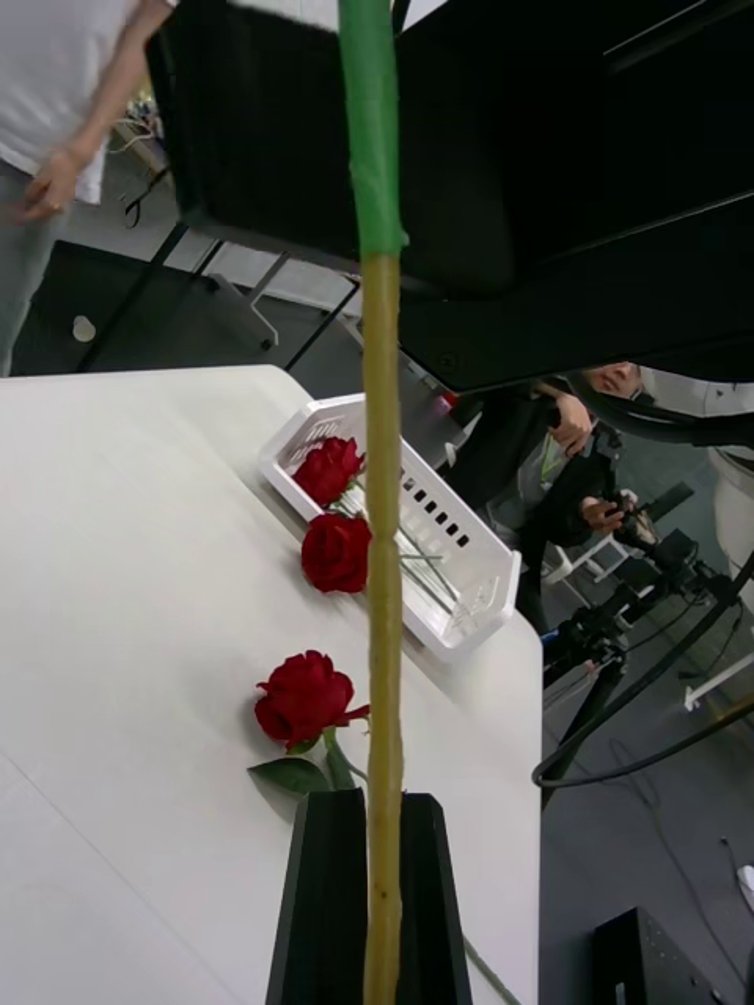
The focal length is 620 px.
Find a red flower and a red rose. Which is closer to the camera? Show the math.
Red flower: pixel (330, 553), depth ≈ 70.0 cm
Red rose: pixel (305, 696), depth ≈ 49.0 cm
Compare the depths: 49.0 < 70.0
Closer to the camera: red rose
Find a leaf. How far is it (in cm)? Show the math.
Position in the image: (299, 776)
Endpoints: (285, 789), (298, 759)
Span in pixels = √((298 - 285)² + (789 - 759)²) = 33 px
True span ≈ 2.5 cm
Depth = focal length · true span / span in pixels = 620 · 2.5 / 33 = 47.0 cm
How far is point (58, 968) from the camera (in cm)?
30.0
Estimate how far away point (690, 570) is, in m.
1.180
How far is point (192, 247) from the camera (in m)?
3.308
